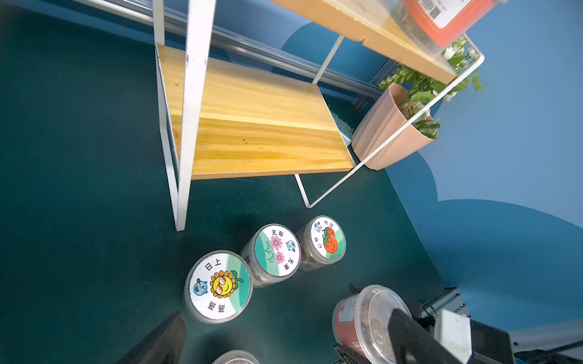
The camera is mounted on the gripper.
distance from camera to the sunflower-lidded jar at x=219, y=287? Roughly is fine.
about 0.25 meters
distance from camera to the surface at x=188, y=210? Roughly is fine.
about 0.36 meters
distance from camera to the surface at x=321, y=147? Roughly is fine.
about 0.35 meters
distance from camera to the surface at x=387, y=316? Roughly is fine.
about 0.23 meters
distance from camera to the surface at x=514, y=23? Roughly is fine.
about 0.49 meters
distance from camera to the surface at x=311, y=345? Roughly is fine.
about 0.36 meters
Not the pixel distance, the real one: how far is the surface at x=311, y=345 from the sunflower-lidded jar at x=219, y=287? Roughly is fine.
about 0.22 meters
